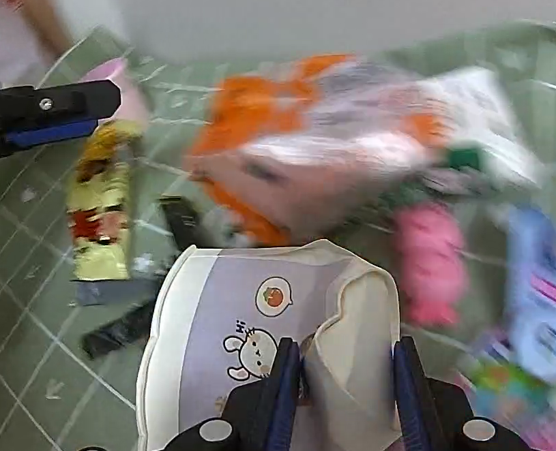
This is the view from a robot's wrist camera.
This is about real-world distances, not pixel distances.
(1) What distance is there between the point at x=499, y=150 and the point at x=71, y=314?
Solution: Estimated: 10.5 in.
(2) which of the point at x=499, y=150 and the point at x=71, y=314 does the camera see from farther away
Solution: It's the point at x=71, y=314.
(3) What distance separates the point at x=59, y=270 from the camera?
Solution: It's roughly 11.2 in from the lens.
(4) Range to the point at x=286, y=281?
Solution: The point at x=286, y=281 sits about 5.5 in away.
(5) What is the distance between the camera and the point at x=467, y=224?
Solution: Roughly 8.2 in from the viewpoint.
